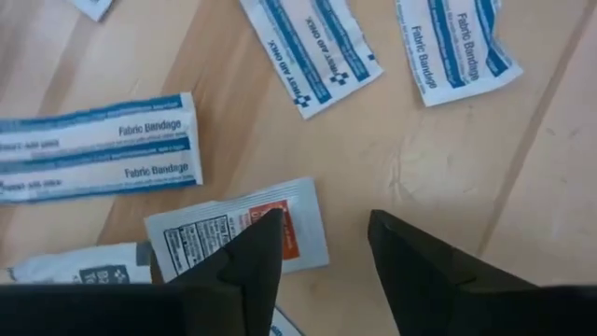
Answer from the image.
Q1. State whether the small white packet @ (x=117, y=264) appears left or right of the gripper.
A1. Left.

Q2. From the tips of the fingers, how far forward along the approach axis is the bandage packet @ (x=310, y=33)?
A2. 2.4 centimeters.

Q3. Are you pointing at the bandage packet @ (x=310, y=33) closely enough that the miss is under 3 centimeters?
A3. No.

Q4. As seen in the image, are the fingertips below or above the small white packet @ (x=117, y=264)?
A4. Above.

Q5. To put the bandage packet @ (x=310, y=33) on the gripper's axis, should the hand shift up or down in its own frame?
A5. Up.

